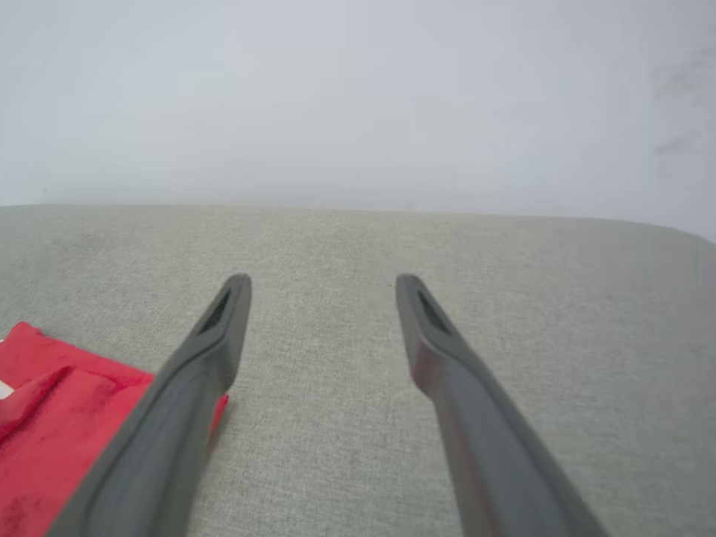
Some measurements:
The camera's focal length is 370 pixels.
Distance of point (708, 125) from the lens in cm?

That's 50.3 cm.

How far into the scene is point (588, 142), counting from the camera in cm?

About 53.3 cm.

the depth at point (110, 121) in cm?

It's roughly 58.6 cm from the lens.

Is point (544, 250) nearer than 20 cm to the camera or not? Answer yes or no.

No

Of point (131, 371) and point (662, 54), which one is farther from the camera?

Point (662, 54), it's more distant.

